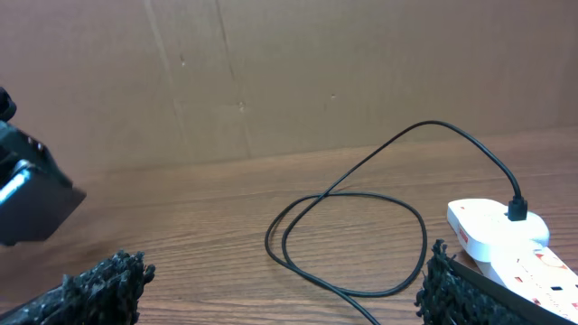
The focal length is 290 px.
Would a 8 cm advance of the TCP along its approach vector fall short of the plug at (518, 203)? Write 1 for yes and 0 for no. 1
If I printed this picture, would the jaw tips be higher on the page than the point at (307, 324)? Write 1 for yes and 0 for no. 1.
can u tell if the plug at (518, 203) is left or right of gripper Right, that's it.
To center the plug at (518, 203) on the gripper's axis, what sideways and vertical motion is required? It's 21.0 cm right and 7.3 cm down.
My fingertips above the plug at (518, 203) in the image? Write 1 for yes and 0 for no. 0.
